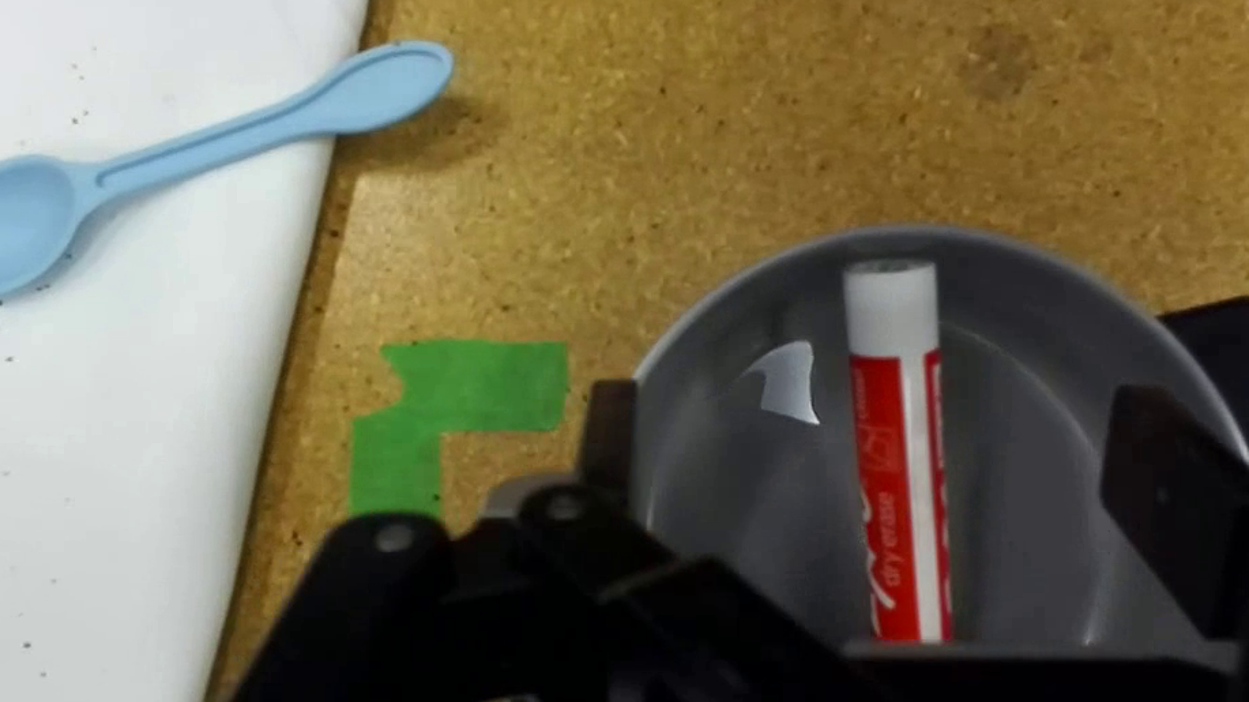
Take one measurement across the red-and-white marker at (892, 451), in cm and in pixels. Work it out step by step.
Actual size: about 1.5 cm
Edge pixels: (857, 453), (942, 449)
Apparent size = sqrt((942 - 857)^2 + (453 - 449)^2) = 85 px
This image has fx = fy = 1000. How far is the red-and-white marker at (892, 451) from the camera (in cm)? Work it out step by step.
Distance = focal length * actual size / apparent size = 1000 * 1.5 / 85 = 17.6 cm
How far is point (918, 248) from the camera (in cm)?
18.9
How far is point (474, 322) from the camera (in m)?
0.24
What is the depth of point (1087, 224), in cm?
24.1
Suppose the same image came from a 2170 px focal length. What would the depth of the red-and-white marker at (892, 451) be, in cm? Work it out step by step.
Distance = focal length * actual size / apparent size = 2170 * 1.5 / 85 = 38.3 cm
